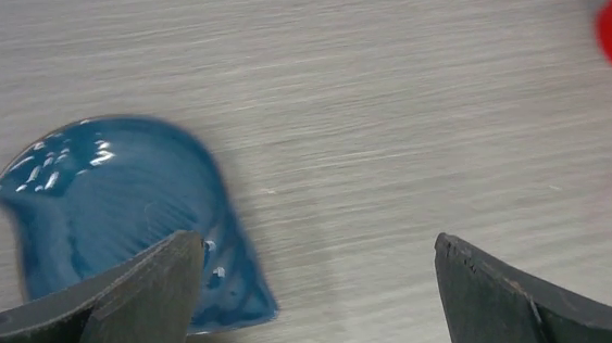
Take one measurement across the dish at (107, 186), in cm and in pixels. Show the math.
Actual size ~ 14.6 cm
Edges: (23, 277), (229, 199)
Size in pixels = sqrt((229 - 23)**2 + (277 - 199)**2) = 220 px
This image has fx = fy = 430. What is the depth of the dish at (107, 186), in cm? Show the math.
Depth = focal length * actual size / size in pixels = 430 * 14.6 / 220 = 28.5 cm
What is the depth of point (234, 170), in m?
0.343
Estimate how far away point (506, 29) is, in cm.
40.8
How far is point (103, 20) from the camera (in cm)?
37.4
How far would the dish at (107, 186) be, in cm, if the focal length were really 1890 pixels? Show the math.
Depth = focal length * actual size / size in pixels = 1890 * 14.6 / 220 = 125.4 cm
